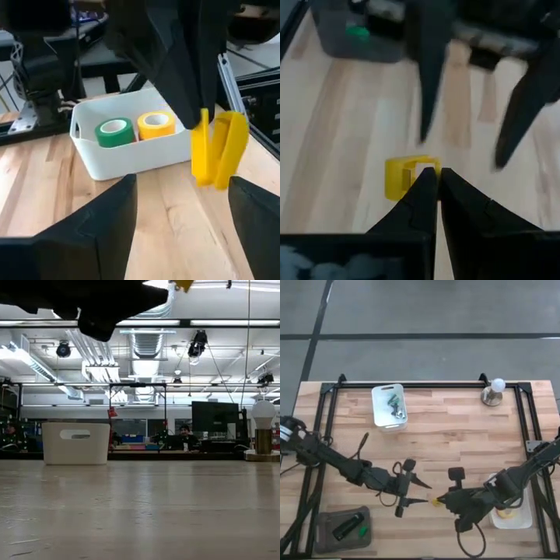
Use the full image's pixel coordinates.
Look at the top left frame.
Along the tool's pointing axis, how far past the tip is the green tape roll at <113, 130>? Give it in cm.
The green tape roll at <113, 130> is 29.8 cm ahead.

Does the end effector need a leftward or rightward shift to align with the green tape roll at <113, 130>?
Left, as far as I can tell.

TCP to the small yellow staple remover at <218, 148>, side/vertical/depth components? Give it in cm.
2.1 cm to the right, 0.7 cm up and 2.9 cm forward to reach the small yellow staple remover at <218, 148>.

Find the distance between the white tray at <135, 155> and the camera. Give it in cm.
It's about 37.0 cm away.

Tell me how much farther the gripper must advance to line up with the yellow tape roll at <155, 123>. Give it in cm.
About 31.3 cm, forward only.

